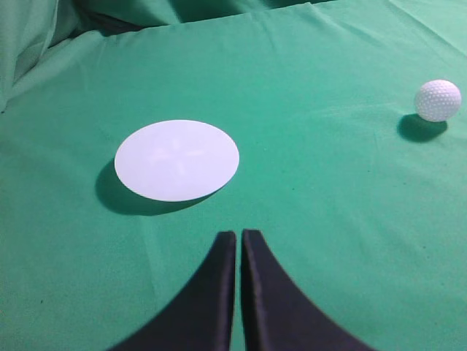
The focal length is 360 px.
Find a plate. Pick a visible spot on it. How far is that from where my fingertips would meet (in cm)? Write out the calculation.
Where the fingertips would meet: pixel (240, 258), depth ≈ 12.0 cm
Plate: pixel (176, 159), depth ≈ 34.3 cm
Forward = object depth - fingertip depth = 34.3 - 12.0 = 22.3 cm
Right of the fingertips ≈ -5.7 cm
Down from the fingertips ≈ -3.5 cm
Total distance = √(forward² + right² + down²) = √(22.3² + (-5.7)² + (-3.5)²) = 23.3 cm
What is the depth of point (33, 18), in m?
0.540
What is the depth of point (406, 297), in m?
0.226
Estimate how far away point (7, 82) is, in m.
0.491
